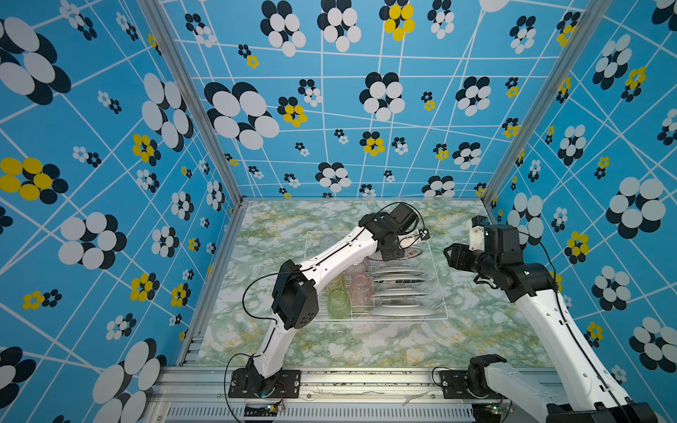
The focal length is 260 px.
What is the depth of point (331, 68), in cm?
83.8
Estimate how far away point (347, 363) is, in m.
0.792
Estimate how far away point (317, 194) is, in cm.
125.2
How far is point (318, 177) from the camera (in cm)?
118.0
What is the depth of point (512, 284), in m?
0.502
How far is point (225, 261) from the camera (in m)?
1.044
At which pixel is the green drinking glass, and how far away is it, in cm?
(337, 309), 79.5 cm
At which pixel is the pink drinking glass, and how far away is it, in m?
(358, 291), 0.822 m
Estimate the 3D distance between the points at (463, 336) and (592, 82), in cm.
83.0
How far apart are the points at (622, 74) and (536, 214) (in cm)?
45.4
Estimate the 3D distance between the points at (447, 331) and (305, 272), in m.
0.591
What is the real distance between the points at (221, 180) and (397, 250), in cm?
83.0
